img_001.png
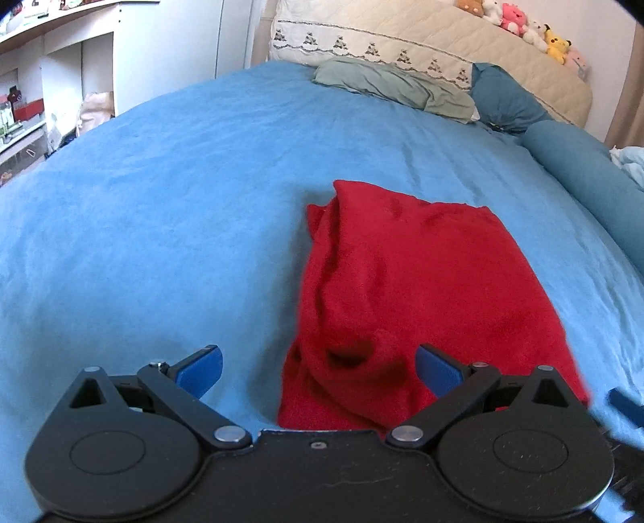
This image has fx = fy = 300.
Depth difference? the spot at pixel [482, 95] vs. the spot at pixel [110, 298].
86.6cm
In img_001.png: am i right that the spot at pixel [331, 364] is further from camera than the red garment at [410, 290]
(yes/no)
no
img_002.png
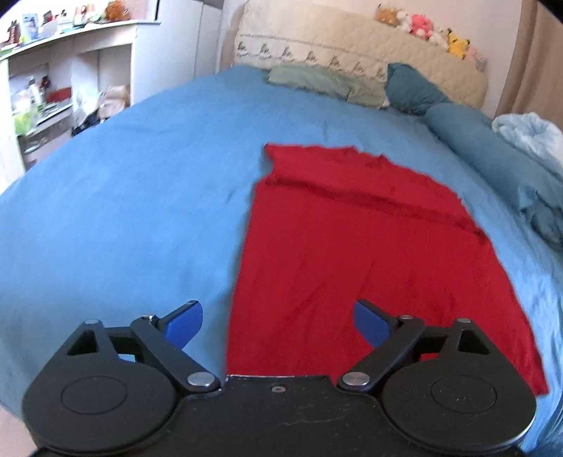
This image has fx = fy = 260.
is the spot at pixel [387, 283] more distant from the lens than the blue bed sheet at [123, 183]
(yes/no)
no
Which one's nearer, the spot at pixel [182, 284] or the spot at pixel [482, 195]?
the spot at pixel [182, 284]
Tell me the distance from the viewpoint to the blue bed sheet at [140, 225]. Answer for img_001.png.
23.3cm
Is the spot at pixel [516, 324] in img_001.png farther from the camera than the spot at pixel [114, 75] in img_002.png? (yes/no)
no
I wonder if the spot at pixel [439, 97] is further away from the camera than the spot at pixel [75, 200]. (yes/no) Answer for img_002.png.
yes
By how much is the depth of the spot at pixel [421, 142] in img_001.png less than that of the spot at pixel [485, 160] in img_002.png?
11.4cm
